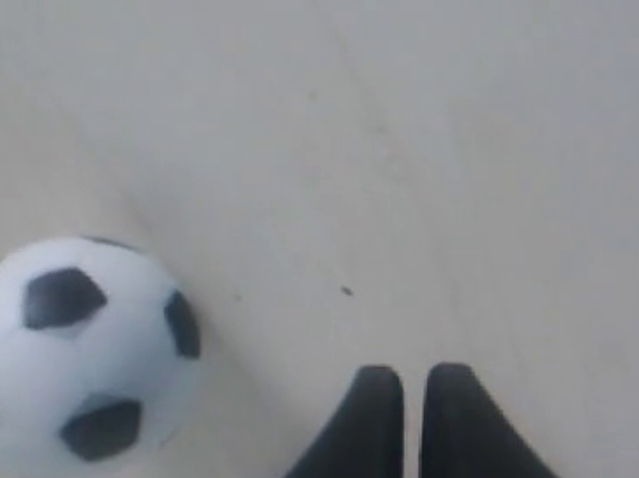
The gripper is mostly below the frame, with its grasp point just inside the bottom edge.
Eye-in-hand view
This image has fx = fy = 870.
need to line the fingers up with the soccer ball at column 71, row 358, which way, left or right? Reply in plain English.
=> I'd say left.
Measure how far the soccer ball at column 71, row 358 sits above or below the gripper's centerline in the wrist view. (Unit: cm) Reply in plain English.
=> 1.7 centimeters up relative to the gripper axis.
